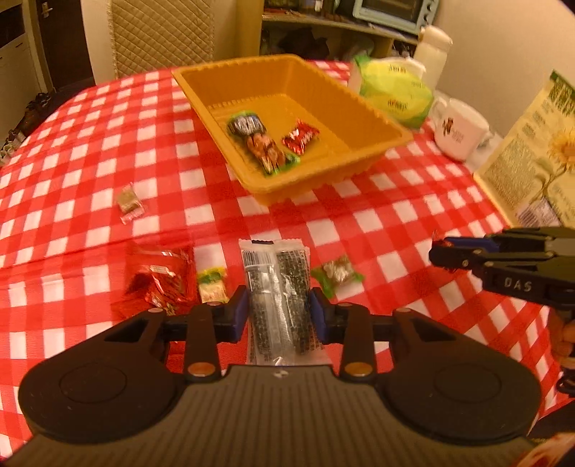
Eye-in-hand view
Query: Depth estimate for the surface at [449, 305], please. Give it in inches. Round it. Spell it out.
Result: nine inches
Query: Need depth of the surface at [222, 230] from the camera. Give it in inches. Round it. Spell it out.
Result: ten inches
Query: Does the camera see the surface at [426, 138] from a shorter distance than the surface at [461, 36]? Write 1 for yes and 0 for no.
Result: 1
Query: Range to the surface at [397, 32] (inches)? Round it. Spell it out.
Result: thirty-six inches
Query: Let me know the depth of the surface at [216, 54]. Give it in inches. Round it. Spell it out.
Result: forty-four inches
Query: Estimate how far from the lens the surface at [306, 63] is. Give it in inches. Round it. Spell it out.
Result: fifteen inches
